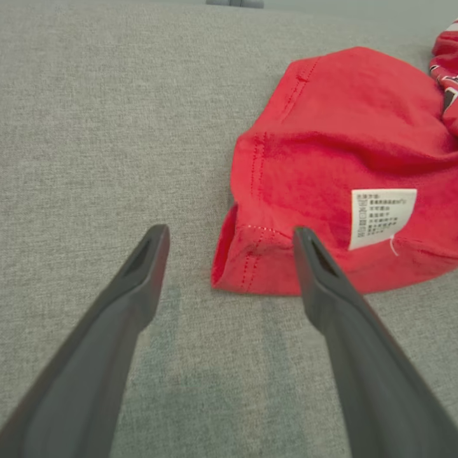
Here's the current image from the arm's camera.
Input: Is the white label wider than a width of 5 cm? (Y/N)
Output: N.
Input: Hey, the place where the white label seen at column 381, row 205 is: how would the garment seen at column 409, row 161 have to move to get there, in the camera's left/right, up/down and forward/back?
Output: Left by 3.1 cm, down by 2.5 cm, back by 3.1 cm.
